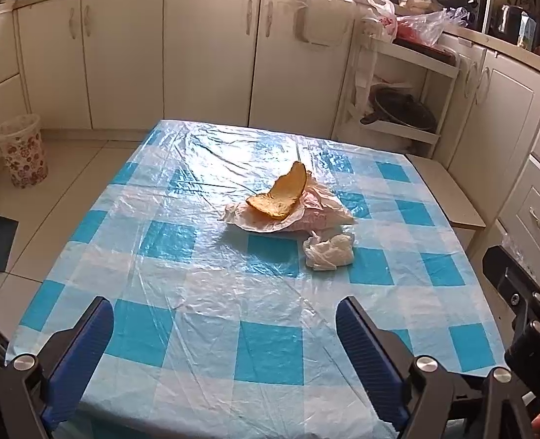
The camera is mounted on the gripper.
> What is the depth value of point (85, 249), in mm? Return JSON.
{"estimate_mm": 270}
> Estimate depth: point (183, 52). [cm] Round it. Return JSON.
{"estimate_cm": 103}
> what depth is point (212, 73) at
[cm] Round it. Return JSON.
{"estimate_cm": 109}
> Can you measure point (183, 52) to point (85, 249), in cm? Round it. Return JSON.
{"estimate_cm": 103}
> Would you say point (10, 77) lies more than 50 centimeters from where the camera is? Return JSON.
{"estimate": true}
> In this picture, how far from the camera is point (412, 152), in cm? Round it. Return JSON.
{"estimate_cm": 111}
